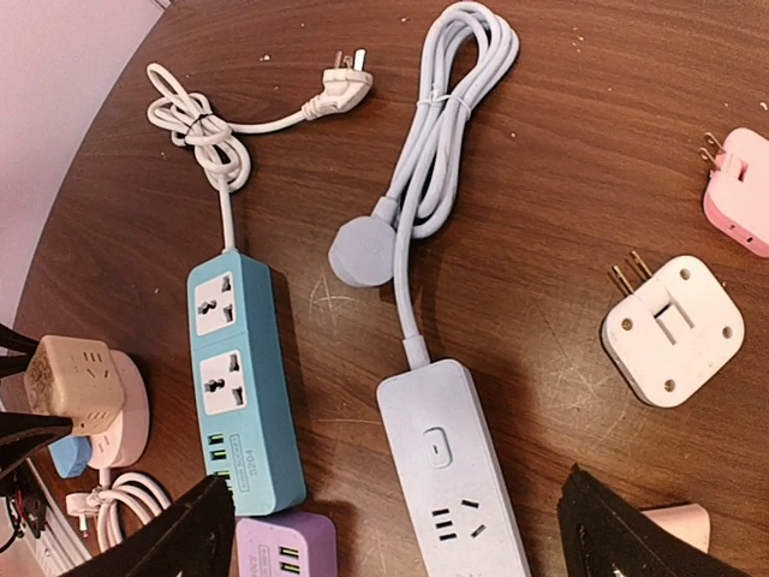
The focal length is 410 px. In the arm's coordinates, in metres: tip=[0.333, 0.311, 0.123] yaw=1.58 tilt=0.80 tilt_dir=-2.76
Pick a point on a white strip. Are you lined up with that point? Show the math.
White strip: at (451, 481)
Where the gripper would land if lowered vertically: (463, 464)
Error right in the picture ≈ -0.006 m
Error up in the picture ≈ -0.008 m
Picture right, in the arm's axes = (cos(yaw), sin(yaw)) = (cos(1.58), sin(1.58)) = (-0.009, 1.000)
Picture up, in the arm's axes = (-sin(yaw), cos(yaw)) = (-1.000, -0.009)
Move = error right × picture right + error up × picture up = -0.006 × (-0.009, 1.000) + (-0.008) × (-1.000, -0.009) = (0.008, -0.006) m
Target = tip + move = (0.333, 0.311) + (0.008, -0.006) = (0.341, 0.305) m
Distance to move = √(0.008² + (-0.006)²) = 0.010 m
Lined up (within 0.02 m)? 0.010 < 0.02, so yes
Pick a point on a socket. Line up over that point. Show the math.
Socket: at (126, 421)
Where the gripper would land if lowered vertically: (463, 464)
Error right in the picture ≈ -0.245 m
Error up in the picture ≈ 0.009 m
Picture right, in the arm's axes = (cos(yaw), sin(yaw)) = (cos(1.58), sin(1.58)) = (-0.009, 1.000)
Picture up, in the arm's axes = (-sin(yaw), cos(yaw)) = (-1.000, -0.009)
Move = error right × picture right + error up × picture up = -0.245 × (-0.009, 1.000) + 0.009 × (-1.000, -0.009) = (-0.007, -0.245) m
Target = tip + move = (0.333, 0.311) + (-0.007, -0.245) = (0.326, 0.066) m
Distance to move = √((-0.007)² + (-0.245)²) = 0.245 m
Already lined up (within 0.02 m)? 0.245 ≥ 0.02, so no
